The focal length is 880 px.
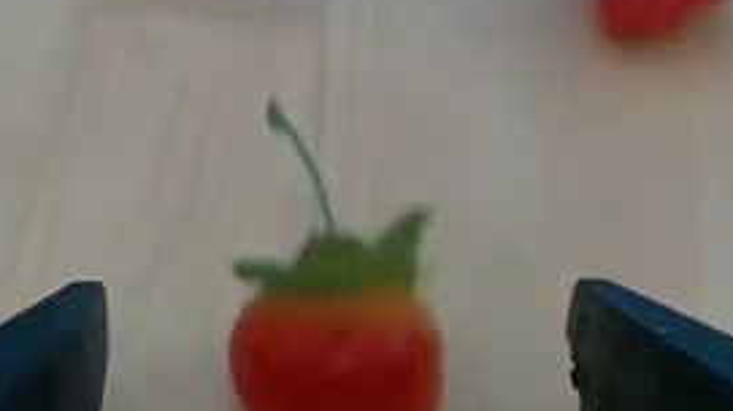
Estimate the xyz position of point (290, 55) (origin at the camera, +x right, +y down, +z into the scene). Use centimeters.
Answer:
(-1.5, -2.9, 16.7)

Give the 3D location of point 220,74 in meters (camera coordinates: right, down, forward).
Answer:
(-0.027, -0.024, 0.160)

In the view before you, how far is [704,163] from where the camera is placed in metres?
0.171

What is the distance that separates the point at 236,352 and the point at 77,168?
1.85 inches

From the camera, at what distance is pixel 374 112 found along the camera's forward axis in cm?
16.2

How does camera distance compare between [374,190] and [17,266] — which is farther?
[374,190]

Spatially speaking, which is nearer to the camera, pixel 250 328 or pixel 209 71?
pixel 250 328

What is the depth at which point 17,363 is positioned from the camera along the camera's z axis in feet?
0.256

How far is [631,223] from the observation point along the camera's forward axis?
0.517ft

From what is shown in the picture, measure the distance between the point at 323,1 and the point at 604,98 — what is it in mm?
59

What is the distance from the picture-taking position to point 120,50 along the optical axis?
0.159 meters

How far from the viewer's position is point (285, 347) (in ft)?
0.364

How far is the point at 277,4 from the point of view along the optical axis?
6.94 inches

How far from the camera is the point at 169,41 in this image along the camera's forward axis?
6.42 inches

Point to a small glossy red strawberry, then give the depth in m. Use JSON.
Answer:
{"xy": [339, 369], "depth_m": 0.110}

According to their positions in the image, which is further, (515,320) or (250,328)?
(515,320)

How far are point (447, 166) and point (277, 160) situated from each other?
3.0 centimetres

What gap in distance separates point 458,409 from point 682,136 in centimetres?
7.8
